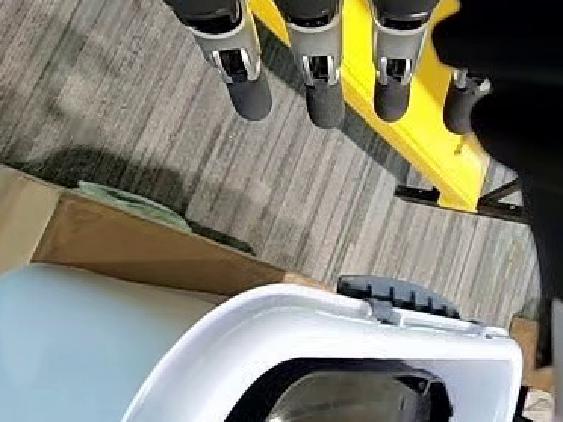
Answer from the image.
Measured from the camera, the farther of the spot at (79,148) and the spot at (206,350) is the spot at (79,148).
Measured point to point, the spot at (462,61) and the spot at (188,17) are 9 centimeters apart.
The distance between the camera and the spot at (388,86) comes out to 17 centimeters.
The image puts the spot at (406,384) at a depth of 37 centimeters.
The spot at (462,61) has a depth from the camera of 6 centimeters.
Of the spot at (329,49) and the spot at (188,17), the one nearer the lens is the spot at (188,17).
